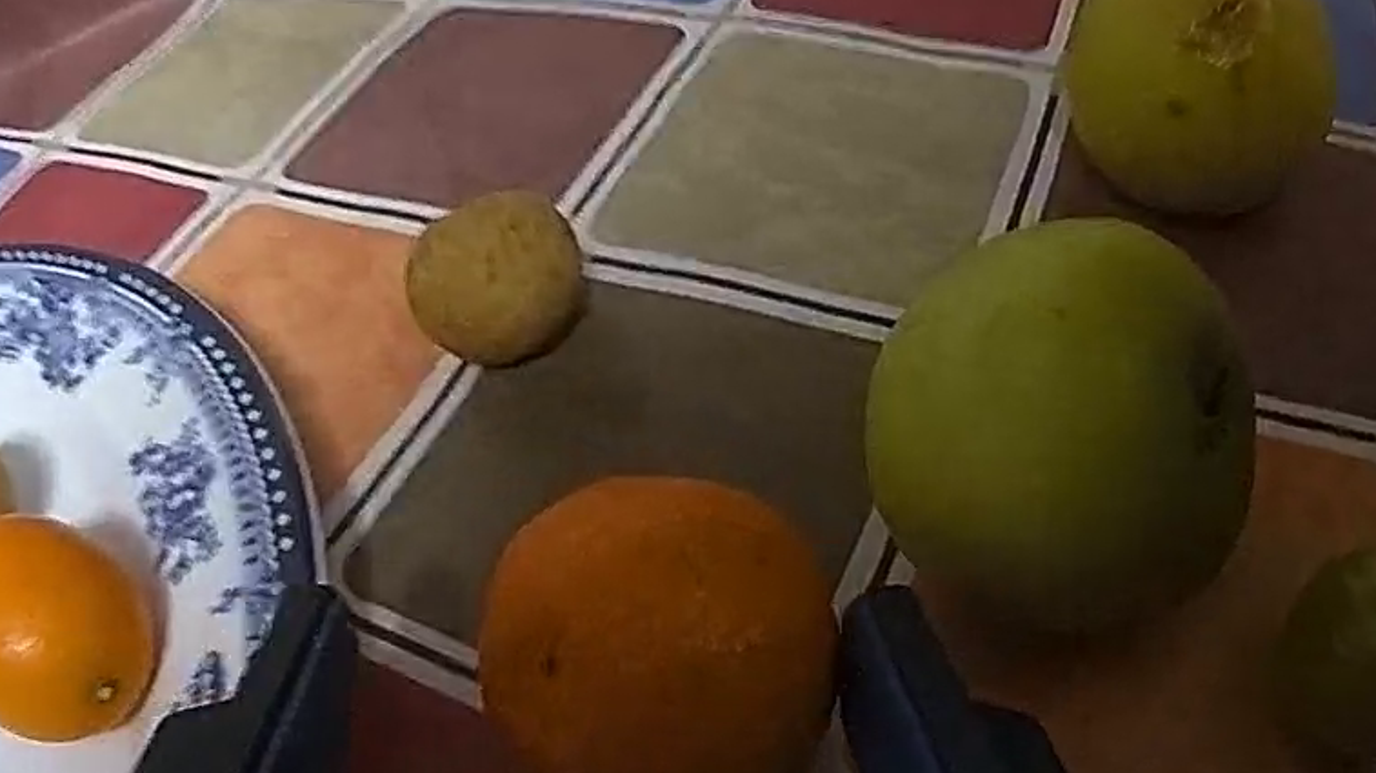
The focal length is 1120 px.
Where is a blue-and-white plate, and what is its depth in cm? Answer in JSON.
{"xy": [229, 364], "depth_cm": 17.5}
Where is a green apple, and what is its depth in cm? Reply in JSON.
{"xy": [1056, 419], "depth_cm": 10.7}
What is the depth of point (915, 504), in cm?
11.8
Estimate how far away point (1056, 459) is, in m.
0.11
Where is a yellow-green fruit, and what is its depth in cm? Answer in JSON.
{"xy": [1202, 73], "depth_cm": 14.7}
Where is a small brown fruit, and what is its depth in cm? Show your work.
Position in the image: (497, 277)
Edges: (413, 316), (581, 246)
Size in pixels = sqrt((581 - 413)^2 + (316 - 246)^2) = 182 px
Physical size ≈ 2.8 cm
Depth = focal length * physical size / size in pixels = 1120 * 2.8 / 182 = 17.2 cm
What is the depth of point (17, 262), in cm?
20.9
